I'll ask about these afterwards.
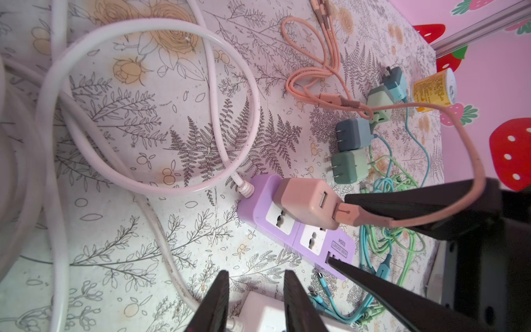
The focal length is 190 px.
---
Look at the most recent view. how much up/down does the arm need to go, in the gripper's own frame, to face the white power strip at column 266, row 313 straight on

You need 91 millimetres down.

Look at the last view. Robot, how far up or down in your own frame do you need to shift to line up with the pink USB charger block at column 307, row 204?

A correction of 7 millimetres up.

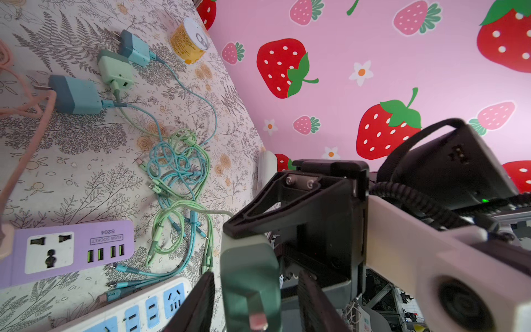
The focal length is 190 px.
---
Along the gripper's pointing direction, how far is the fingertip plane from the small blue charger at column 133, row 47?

Approx. 352 millimetres.

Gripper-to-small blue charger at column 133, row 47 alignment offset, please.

Go 227 millimetres to the left and 131 millimetres up.

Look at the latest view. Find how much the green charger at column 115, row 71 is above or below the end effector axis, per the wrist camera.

That's 92 millimetres up, gripper frame.

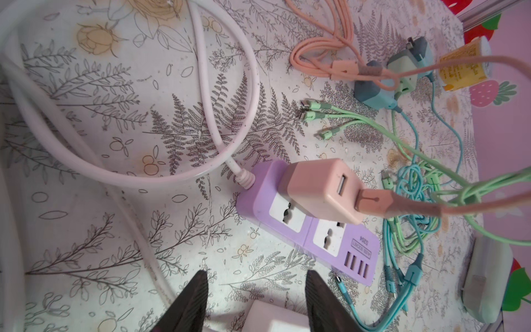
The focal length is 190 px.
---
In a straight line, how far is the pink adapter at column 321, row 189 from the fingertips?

57 millimetres, roughly.

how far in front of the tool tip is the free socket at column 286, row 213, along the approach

Around 61 millimetres forward.

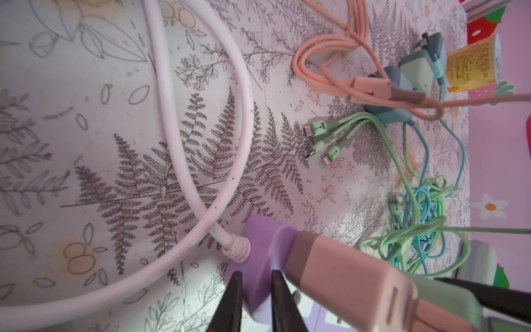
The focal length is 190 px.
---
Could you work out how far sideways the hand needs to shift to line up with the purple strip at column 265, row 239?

Estimate: 5 millimetres to the right.

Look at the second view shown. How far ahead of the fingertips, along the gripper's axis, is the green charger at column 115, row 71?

288 millimetres in the pointing direction.

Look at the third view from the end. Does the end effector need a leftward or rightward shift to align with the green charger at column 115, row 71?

Going by the photo, left.

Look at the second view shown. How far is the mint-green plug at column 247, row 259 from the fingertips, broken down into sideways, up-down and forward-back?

The fingertips need to go 4 millimetres to the left, 18 millimetres up and 2 millimetres back.

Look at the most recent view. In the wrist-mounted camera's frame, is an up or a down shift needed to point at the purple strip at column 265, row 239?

The answer is up.

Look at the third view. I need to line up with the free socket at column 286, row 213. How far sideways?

26 millimetres to the right, roughly.

